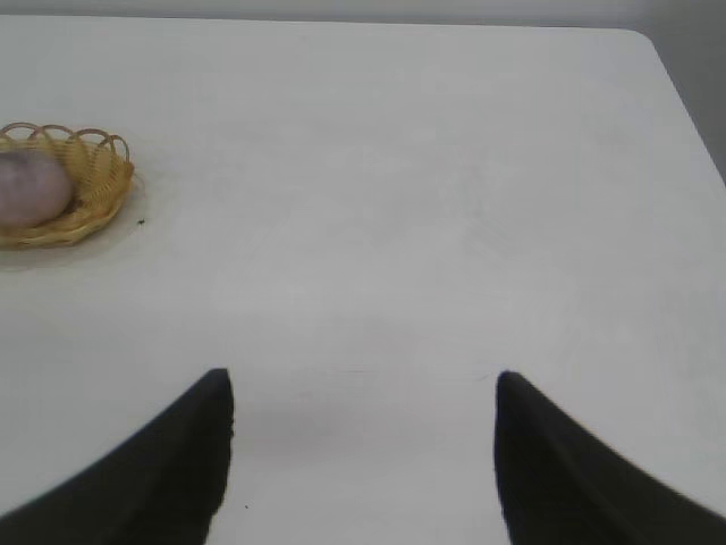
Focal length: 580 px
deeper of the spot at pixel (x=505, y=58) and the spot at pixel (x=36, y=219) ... The spot at pixel (x=505, y=58).
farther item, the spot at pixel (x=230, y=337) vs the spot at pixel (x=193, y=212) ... The spot at pixel (x=193, y=212).
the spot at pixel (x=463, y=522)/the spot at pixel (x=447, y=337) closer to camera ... The spot at pixel (x=463, y=522).
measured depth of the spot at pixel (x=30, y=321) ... 0.40 metres.
